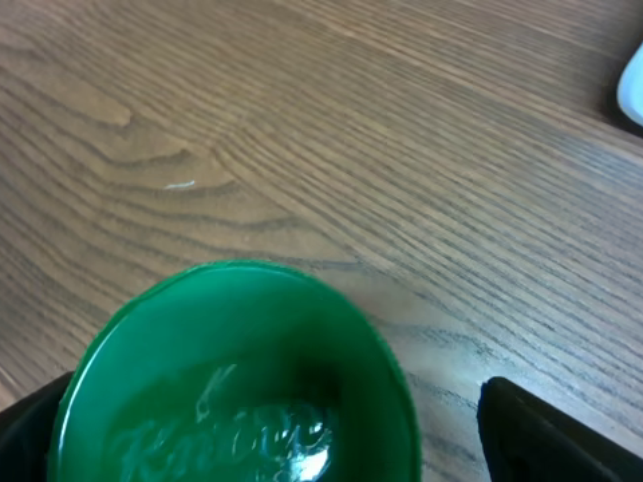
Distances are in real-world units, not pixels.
range the spot at pixel 3,39 to the spot at pixel 125,224 ... 6.0 inches.
range the spot at pixel 0,260 to the spot at pixel 217,293 ... 6.4 inches.
range the spot at pixel 531,362 to the spot at pixel 241,288 ... 4.6 inches.
distance from camera to the spot at pixel 125,224 ... 7.3 inches.
the spot at pixel 3,39 range from camera ... 9.2 inches.
distance from camera to the spot at pixel 531,362 ... 6.0 inches.
the spot at pixel 0,260/the spot at pixel 217,293 closer to camera ... The spot at pixel 217,293.
